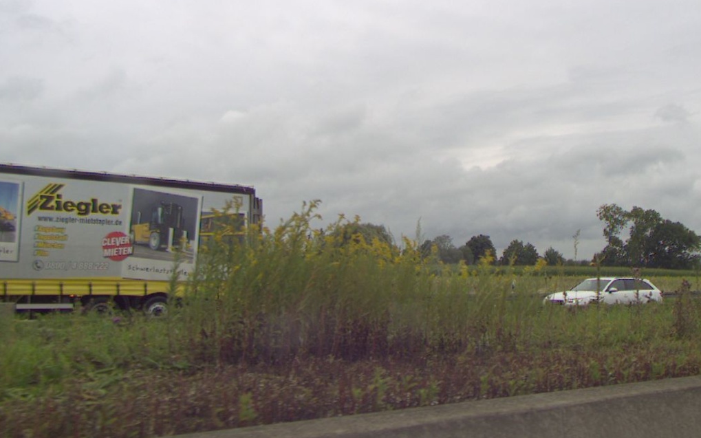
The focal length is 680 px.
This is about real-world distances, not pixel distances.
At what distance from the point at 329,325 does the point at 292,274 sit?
397mm

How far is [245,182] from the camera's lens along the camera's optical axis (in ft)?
62.3

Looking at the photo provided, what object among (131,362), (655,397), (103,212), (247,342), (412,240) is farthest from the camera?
(103,212)

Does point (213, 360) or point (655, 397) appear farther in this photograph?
point (213, 360)

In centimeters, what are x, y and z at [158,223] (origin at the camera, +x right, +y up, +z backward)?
(-498, -14, -1781)

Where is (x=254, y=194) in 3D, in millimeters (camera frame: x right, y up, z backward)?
(-2698, 651, -19232)

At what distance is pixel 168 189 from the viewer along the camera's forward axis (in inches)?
710

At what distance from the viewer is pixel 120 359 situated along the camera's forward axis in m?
3.61

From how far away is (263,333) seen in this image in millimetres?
4005

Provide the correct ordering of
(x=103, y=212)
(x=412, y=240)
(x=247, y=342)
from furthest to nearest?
(x=103, y=212) > (x=412, y=240) > (x=247, y=342)

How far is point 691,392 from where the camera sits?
10.1 feet

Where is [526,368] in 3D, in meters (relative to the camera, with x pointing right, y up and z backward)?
(0.84, -0.69, -3.17)

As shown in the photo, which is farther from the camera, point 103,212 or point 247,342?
point 103,212

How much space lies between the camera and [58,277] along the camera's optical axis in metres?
16.5

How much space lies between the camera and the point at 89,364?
3.56m

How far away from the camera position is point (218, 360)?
3655 mm

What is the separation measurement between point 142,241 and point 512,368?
50.9ft

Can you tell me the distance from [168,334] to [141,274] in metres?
13.6

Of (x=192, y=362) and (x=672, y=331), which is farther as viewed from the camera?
(x=672, y=331)

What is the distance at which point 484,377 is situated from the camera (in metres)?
3.36

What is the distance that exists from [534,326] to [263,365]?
2.15 metres

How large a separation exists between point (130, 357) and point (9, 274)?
14.1m

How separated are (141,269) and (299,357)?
576 inches
